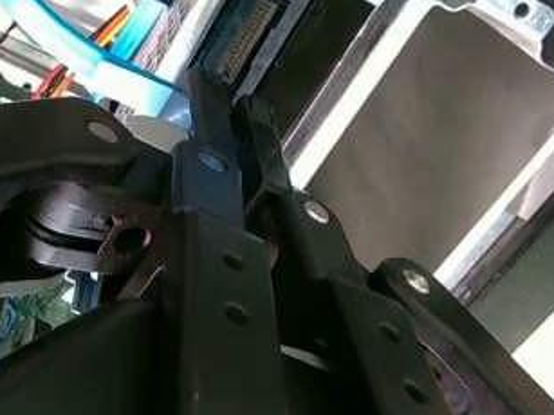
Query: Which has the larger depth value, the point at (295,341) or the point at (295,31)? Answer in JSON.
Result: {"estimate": "point at (295,31)"}
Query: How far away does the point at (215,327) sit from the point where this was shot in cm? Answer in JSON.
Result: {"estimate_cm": 8}
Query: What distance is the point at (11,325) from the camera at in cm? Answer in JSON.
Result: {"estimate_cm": 35}
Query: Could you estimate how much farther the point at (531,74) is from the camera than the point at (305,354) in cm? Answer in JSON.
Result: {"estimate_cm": 10}
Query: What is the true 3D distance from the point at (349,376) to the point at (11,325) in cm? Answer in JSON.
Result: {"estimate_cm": 29}
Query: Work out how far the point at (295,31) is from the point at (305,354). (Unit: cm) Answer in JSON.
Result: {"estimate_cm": 8}
